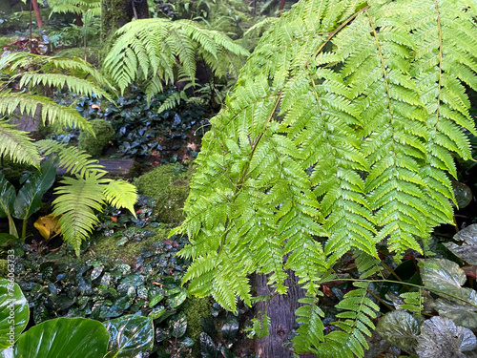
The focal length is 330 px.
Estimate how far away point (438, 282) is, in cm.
70.9
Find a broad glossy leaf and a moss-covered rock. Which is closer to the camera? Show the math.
Broad glossy leaf: pixel (34, 190), depth: about 135.3 cm
Moss-covered rock: pixel (167, 190), depth: about 158.5 cm
Compare the depths: 135.3 < 158.5
Closer to the camera: broad glossy leaf
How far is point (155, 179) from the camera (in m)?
1.713
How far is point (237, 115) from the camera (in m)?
0.627
